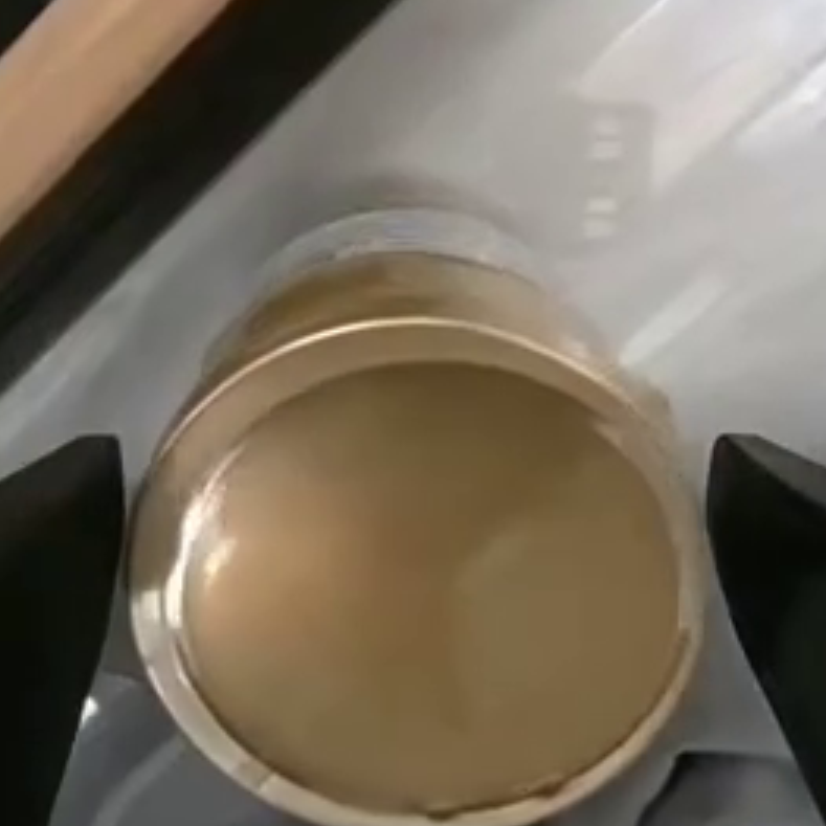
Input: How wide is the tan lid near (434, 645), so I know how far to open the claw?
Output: roughly 5.0 cm
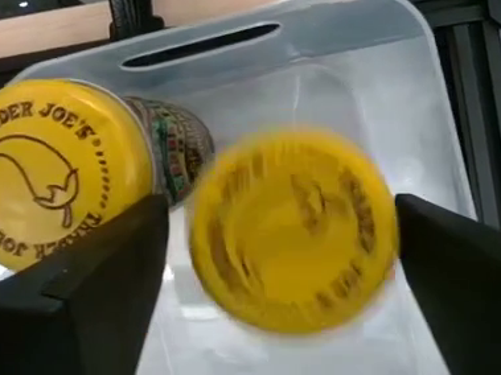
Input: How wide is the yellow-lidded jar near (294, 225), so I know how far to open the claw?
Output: roughly 4.7 cm
